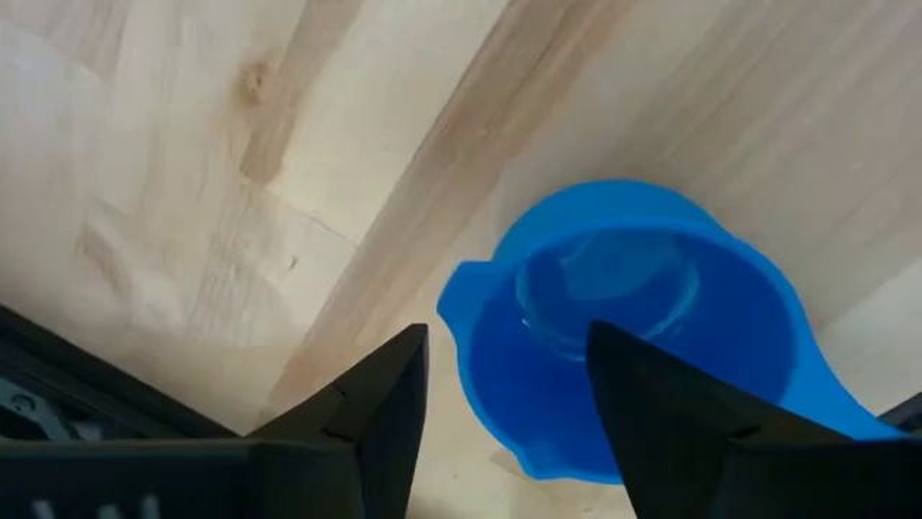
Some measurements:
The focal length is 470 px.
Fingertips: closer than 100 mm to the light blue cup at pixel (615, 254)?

Yes

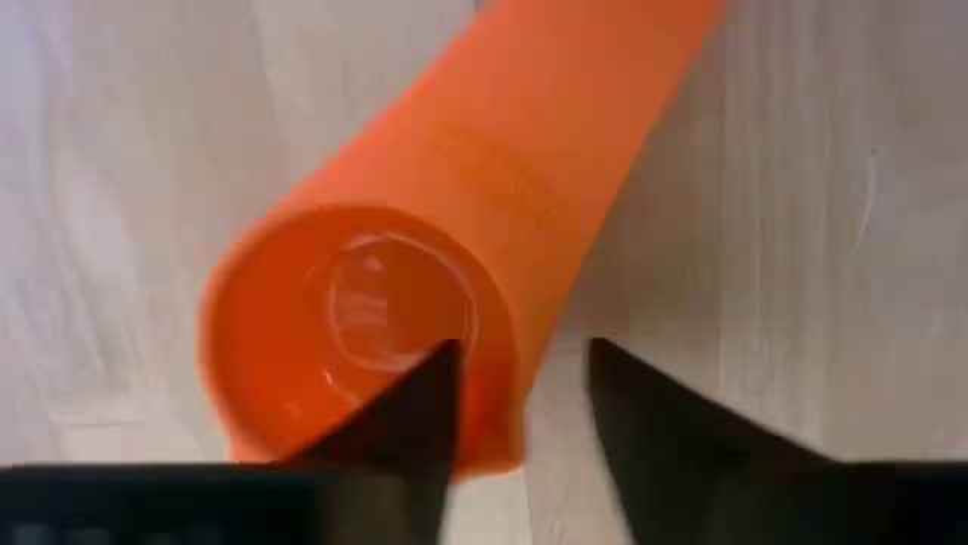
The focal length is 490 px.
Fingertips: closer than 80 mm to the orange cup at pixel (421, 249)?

Yes

